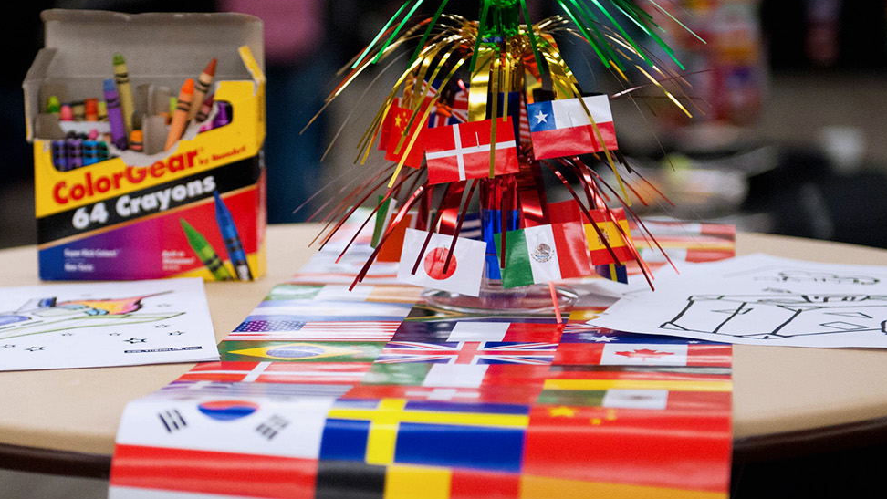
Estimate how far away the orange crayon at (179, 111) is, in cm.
105.1
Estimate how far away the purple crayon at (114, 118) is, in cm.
105.2
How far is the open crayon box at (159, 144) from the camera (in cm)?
106.7
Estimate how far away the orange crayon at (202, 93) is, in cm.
105.5
